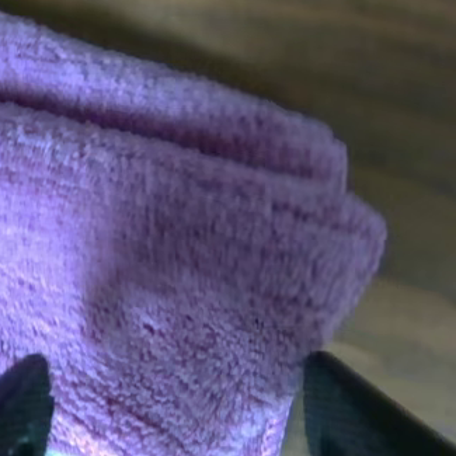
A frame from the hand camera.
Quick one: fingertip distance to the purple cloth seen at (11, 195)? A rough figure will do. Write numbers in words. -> fifty-three millimetres
